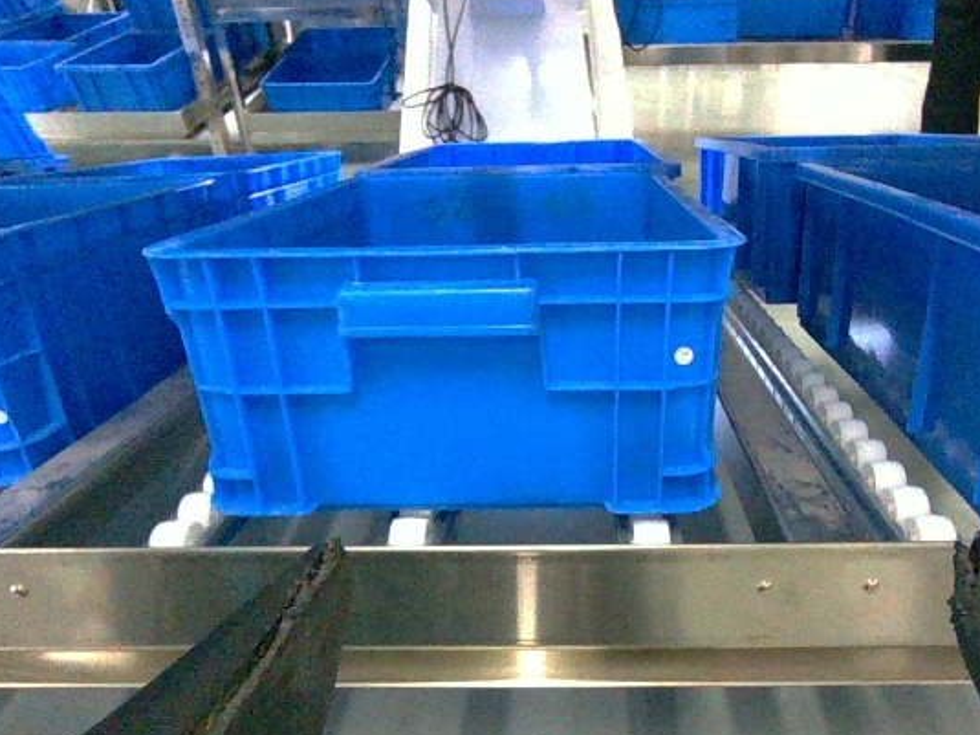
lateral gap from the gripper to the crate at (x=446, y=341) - Left: 7 centimeters.
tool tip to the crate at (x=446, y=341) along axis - 29 centimeters.
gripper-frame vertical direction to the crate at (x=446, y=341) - Down.
